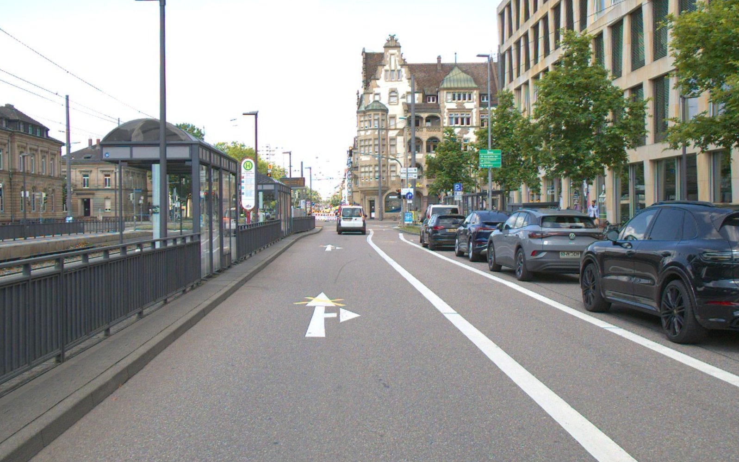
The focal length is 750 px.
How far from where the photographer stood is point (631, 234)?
11.1m

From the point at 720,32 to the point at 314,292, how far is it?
31.0ft

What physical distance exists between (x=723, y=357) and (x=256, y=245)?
17.0m

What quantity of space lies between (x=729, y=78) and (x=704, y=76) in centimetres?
204

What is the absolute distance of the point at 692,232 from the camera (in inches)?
364

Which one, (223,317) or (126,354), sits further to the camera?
(223,317)

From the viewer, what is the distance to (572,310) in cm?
1181

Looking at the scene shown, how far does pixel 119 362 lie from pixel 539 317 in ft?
20.6

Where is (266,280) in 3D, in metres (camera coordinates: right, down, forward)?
(-2.25, 1.02, 16.30)

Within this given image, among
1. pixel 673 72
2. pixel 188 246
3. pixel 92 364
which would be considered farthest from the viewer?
pixel 673 72

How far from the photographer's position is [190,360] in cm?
770

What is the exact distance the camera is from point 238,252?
19.4 metres

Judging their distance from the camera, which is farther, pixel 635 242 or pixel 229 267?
pixel 229 267

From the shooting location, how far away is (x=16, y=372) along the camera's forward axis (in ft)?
18.9

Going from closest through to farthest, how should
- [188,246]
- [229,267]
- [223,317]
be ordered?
[223,317], [188,246], [229,267]

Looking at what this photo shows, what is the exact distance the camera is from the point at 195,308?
10776mm

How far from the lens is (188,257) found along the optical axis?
12.6 metres

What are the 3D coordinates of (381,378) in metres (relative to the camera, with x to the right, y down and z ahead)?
(0.12, 1.30, 6.97)

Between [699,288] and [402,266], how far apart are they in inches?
477

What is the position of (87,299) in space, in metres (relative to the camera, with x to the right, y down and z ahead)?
(-2.81, 0.65, 7.40)

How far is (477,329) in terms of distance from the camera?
388 inches

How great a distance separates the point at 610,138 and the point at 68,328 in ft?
77.8

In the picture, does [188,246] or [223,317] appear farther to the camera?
[188,246]
